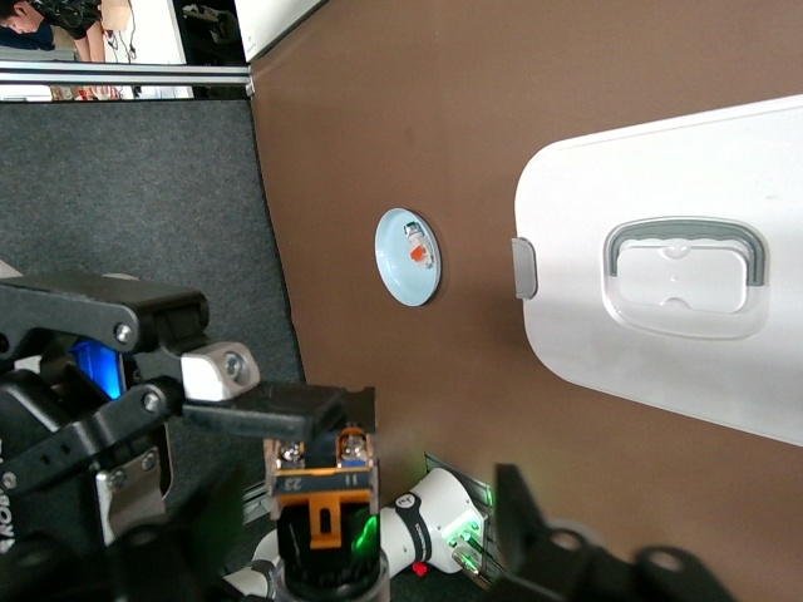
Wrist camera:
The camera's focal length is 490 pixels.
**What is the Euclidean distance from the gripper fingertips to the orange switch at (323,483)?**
about 3.0 cm

